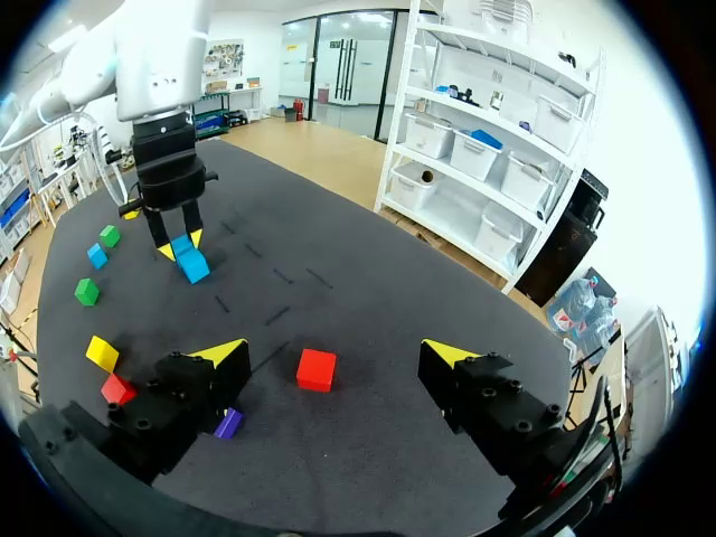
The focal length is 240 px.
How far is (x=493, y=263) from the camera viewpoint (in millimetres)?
1248

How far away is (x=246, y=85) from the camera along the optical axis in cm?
269.4

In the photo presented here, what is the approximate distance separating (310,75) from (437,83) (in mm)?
2567

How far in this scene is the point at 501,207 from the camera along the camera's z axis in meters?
1.288

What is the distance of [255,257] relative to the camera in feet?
1.025

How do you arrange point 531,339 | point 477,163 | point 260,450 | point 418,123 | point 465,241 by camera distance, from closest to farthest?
point 260,450 < point 531,339 < point 477,163 < point 418,123 < point 465,241

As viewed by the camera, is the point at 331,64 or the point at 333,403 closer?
the point at 333,403

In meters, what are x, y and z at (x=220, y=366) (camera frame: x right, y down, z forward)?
(-0.048, 0.042, 0.078)

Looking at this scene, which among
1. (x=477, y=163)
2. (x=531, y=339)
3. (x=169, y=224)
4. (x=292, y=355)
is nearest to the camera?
(x=292, y=355)

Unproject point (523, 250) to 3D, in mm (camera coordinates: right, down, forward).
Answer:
(1220, -73, 1267)

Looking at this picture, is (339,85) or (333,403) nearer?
(333,403)

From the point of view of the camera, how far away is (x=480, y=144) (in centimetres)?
98.4

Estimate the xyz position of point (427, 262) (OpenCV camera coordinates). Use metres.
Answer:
(0.128, 0.002, 0.344)

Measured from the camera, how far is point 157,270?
10.64 inches

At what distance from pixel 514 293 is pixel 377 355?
4.988ft

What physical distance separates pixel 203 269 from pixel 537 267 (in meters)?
1.675

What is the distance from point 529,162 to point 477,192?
49.4 cm

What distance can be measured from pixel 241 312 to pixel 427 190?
4.655 ft

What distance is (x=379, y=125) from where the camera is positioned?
280.4 centimetres

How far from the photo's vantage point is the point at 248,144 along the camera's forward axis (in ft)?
8.143

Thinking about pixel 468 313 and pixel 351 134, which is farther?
pixel 351 134

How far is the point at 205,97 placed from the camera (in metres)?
2.289

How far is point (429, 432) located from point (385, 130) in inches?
131.73
